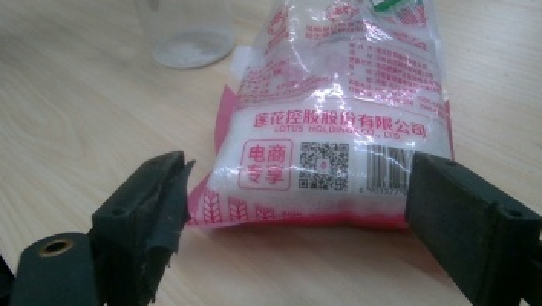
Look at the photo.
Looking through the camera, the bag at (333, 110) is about 160 millimetres away.
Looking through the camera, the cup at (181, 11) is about 256 millimetres away.
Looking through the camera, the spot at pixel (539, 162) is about 205 millimetres away.
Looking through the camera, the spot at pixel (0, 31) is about 385 millimetres away.
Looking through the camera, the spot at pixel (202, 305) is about 153 millimetres away.
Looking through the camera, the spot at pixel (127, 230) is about 65 millimetres away.
